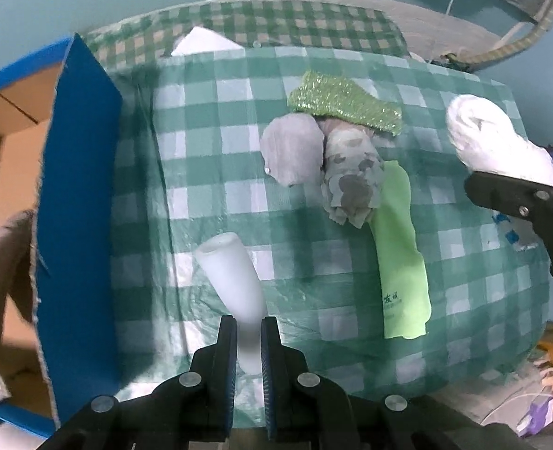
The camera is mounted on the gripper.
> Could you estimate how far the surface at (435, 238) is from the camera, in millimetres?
about 261 millimetres
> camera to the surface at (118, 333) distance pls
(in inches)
about 8.5 inches
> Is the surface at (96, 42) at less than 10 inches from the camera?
no
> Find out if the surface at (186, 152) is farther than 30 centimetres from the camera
no
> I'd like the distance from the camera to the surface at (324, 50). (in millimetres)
about 287 millimetres
